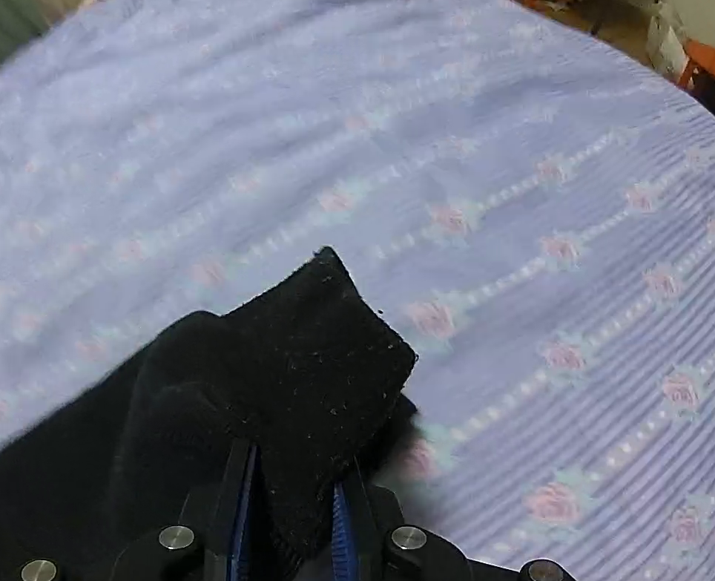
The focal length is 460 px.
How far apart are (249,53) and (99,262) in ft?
0.899

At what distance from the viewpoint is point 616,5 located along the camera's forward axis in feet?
4.983

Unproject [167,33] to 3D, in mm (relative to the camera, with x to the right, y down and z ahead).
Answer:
(-243, -358, 515)

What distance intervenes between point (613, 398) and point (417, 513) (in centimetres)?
10.4

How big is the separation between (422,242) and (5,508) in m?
0.246

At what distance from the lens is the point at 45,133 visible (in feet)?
1.337

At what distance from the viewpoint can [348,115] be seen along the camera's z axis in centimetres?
32.4

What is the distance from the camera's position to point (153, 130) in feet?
1.159

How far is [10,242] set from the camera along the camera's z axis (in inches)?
11.91

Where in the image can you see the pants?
(322,366)

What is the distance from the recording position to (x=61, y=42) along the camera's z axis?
666 mm

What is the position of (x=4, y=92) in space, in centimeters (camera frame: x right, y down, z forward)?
(-60.3, -37.4, 57.5)

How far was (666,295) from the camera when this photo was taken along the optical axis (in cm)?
21.3

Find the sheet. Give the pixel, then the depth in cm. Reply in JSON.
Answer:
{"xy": [506, 151], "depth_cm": 28.5}

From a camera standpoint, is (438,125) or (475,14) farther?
(475,14)

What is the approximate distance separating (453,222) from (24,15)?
195.1cm

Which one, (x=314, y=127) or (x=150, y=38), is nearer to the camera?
(x=314, y=127)

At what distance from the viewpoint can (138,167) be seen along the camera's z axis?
32.5cm

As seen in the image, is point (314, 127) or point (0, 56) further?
point (0, 56)
